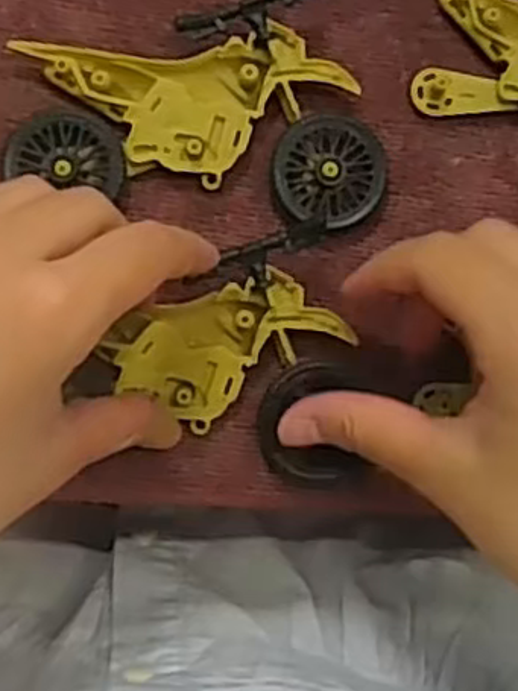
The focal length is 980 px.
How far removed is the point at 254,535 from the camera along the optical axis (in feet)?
1.305

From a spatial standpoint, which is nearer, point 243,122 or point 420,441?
point 420,441

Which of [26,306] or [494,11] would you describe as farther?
[494,11]

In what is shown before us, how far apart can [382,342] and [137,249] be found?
9.5 cm

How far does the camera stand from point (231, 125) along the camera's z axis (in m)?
0.314

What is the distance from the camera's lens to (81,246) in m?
0.245

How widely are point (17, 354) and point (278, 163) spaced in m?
0.123

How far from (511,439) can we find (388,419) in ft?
0.140

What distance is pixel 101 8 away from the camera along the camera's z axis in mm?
317

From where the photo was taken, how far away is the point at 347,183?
315mm

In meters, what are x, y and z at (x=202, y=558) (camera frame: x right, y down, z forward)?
(-0.022, 0.083, 0.389)

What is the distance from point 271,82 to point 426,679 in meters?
0.217

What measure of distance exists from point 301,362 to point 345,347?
15mm

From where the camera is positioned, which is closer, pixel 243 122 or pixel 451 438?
pixel 451 438

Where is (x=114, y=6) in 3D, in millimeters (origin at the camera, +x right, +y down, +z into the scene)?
(-47, -110, 318)

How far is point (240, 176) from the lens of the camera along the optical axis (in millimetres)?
315

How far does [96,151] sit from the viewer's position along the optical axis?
0.310 meters

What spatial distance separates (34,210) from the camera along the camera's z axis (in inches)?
9.96

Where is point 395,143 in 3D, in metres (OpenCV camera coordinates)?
(0.045, -0.067, 0.323)

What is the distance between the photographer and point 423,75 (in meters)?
0.322

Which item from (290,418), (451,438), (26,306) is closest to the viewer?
(26,306)

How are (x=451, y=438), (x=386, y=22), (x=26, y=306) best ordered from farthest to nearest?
(x=386, y=22) → (x=451, y=438) → (x=26, y=306)

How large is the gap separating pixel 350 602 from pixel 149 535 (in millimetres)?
86
